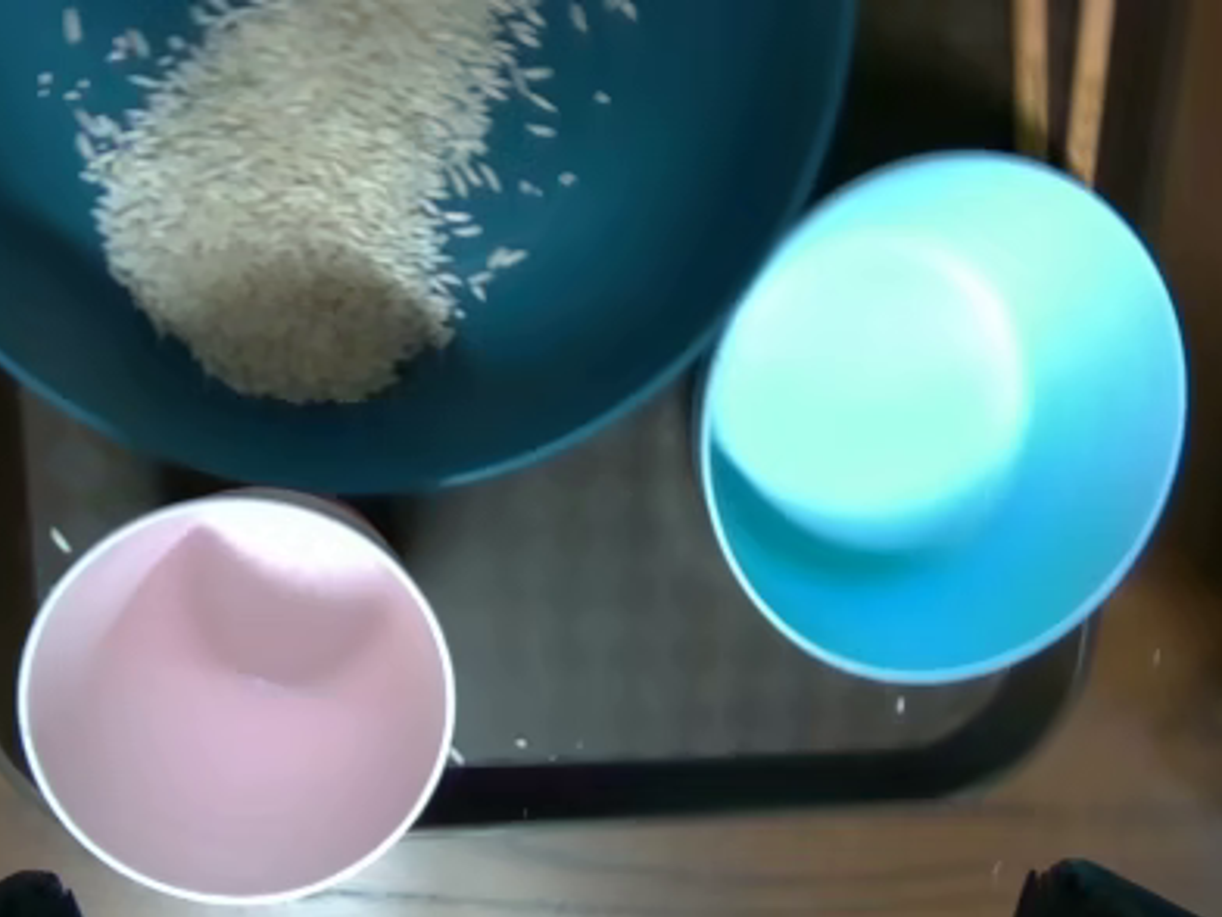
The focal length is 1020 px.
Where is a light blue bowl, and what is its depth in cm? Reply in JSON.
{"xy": [949, 375], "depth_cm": 27.4}
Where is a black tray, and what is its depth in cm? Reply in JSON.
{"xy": [649, 706], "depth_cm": 28.5}
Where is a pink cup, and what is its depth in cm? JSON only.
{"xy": [235, 684], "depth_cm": 25.5}
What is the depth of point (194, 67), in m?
0.228
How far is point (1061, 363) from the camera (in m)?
0.260
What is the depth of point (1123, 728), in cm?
31.4
